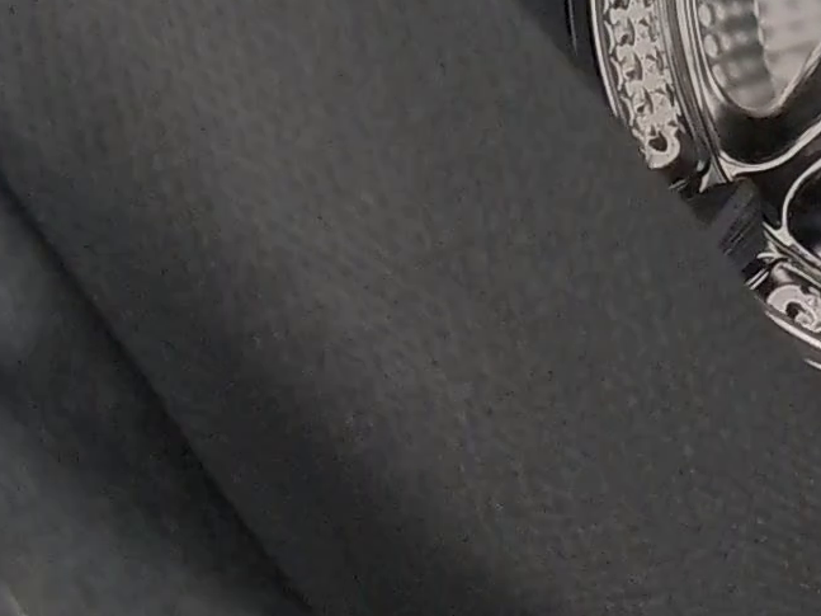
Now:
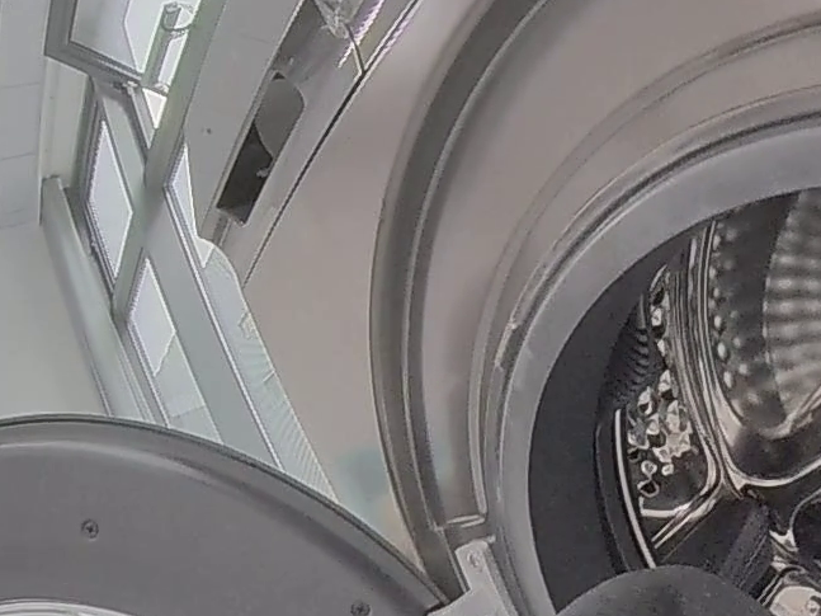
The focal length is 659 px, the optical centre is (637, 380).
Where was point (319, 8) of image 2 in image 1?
out of view
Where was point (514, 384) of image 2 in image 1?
out of view
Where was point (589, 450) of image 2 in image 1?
out of view
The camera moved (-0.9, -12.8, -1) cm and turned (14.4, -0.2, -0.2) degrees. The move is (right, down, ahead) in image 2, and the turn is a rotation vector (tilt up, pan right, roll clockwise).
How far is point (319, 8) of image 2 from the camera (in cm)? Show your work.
Match in image 1: out of view, so can't triangulate
Depth ~ 21.1 cm
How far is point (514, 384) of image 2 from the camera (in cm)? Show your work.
Match in image 1: out of view, so can't triangulate
Depth ~ 23.0 cm
